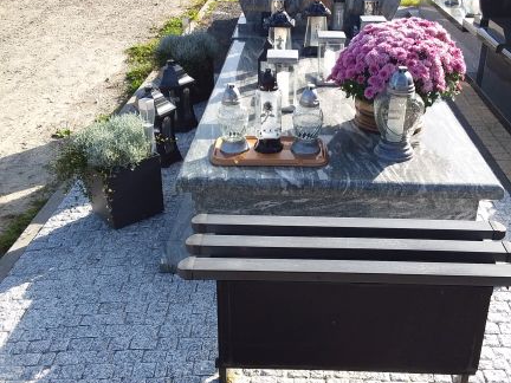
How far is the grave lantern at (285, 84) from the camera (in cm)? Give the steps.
Edges: (283, 49), (283, 111)
Actual span ≈ 26.7 cm
Apparent span = 111 - 49 = 62 px
Focal length ≈ 610 px
Distance = focal length · actual span / apparent span = 610 · 26.7 / 62 = 262.7 cm
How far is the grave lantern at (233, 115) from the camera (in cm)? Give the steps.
Edges: (232, 83), (233, 155)
Actual span ≈ 27.3 cm
Apparent span = √((233 - 232)² + (155 - 83)²) = 72 px
Distance = focal length · actual span / apparent span = 610 · 27.3 / 72 = 231.3 cm
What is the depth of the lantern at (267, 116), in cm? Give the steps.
Edges: (269, 68), (269, 154)
Actual span ≈ 31.6 cm
Apparent span = 154 - 68 = 86 px
Distance = focal length · actual span / apparent span = 610 · 31.6 / 86 = 224.1 cm
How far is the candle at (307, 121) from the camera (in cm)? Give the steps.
Edges: (309, 84), (304, 158)
Actual span ≈ 26.2 cm
Apparent span = √((309 - 304)² + (158 - 84)²) = 74 px
Distance = focal length · actual span / apparent span = 610 · 26.2 / 74 = 216.0 cm
